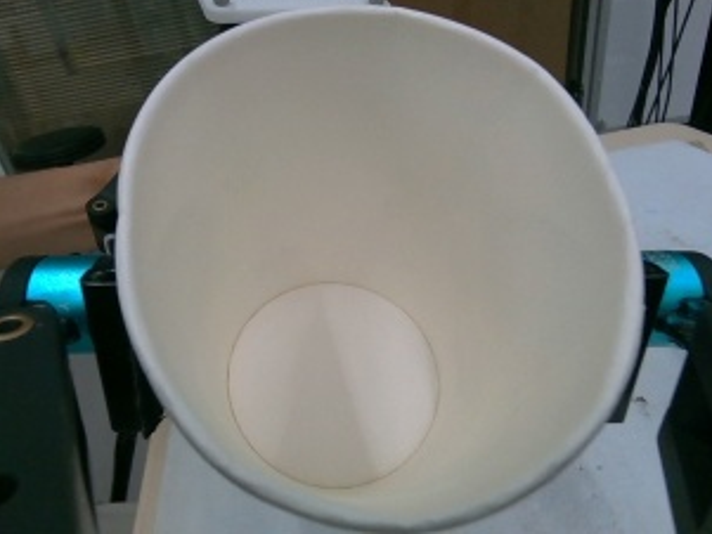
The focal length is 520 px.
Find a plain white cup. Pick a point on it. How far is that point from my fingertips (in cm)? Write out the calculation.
Where the fingertips would meet: at (350, 279), depth ~ 11.2 cm
Plain white cup: at (377, 254), depth ~ 14.9 cm
Ahead = object depth - fingertip depth = 14.9 - 11.2 = 3.7 cm
Right of the fingertips ~ 1.1 cm
Down from the fingertips ~ -0.5 cm
Total distance = sqrt(ahead**2 + right**2 + down**2) = sqrt(3.7**2 + 1.1**2 + (-0.5)**2) = 3.9 cm
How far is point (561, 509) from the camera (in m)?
0.227
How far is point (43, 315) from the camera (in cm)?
7.4
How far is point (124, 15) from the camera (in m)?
1.833
